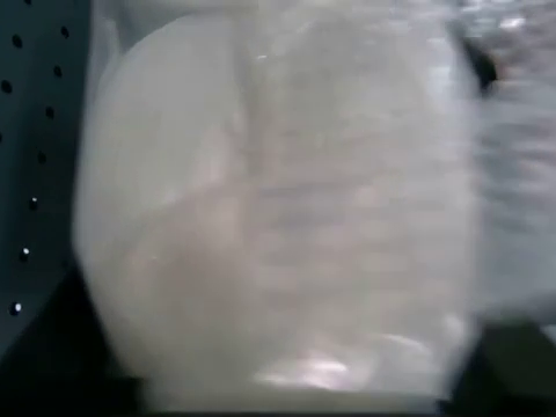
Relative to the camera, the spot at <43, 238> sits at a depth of 18 centimeters.
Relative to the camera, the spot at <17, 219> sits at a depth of 17 centimeters.
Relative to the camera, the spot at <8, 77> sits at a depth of 17 centimeters.
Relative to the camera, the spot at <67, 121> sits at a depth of 20 centimeters.
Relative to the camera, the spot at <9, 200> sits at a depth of 17 centimeters.
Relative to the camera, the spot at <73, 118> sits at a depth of 20 centimeters.
